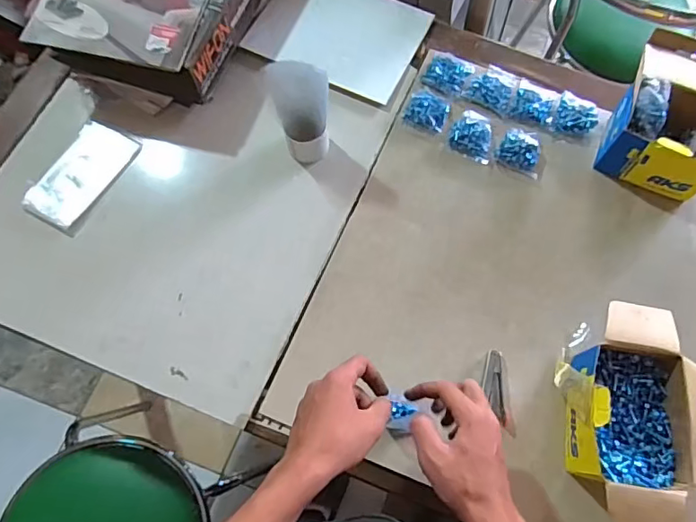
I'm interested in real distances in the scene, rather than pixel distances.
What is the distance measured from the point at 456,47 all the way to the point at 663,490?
2.249 ft

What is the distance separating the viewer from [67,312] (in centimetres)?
69.0

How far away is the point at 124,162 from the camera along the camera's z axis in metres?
0.784

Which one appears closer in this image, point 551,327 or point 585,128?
point 551,327

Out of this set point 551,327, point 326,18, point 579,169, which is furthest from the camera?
point 326,18

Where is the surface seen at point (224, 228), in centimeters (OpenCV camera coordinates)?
(-16.8, -4.5, 75.2)

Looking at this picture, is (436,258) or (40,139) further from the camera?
(40,139)

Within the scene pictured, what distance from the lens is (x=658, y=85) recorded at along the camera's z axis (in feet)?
2.166

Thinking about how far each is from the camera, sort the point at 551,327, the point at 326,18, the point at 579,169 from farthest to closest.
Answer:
1. the point at 326,18
2. the point at 579,169
3. the point at 551,327

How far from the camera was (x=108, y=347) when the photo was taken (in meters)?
0.675

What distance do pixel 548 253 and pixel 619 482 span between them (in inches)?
12.07

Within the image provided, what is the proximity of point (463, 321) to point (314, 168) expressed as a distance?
30.4 cm

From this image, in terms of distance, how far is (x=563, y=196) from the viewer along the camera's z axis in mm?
738

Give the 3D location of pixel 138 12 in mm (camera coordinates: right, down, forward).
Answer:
(-275, -331, 738)

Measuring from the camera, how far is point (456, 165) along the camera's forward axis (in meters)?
0.754

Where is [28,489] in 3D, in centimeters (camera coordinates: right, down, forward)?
(-53.9, 38.9, 94.8)

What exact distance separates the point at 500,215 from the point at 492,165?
7.8 cm

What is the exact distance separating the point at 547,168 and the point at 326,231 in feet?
1.103

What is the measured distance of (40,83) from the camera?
0.838 metres

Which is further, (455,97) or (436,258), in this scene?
(455,97)

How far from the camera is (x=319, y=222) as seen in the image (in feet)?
2.436

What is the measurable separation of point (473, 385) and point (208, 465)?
100.5cm

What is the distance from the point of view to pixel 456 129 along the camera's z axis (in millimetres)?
754
